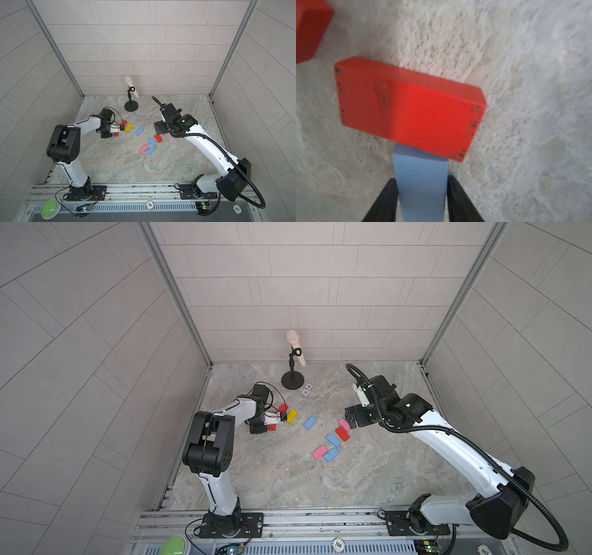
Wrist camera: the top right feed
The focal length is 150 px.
Fingertips: closer than 30 mm to the red block near column 408, row 109? no
Please find the distance between the light blue block near column 421, row 188 and the gripper's fingertips. (Unit: mm) Number only. 15
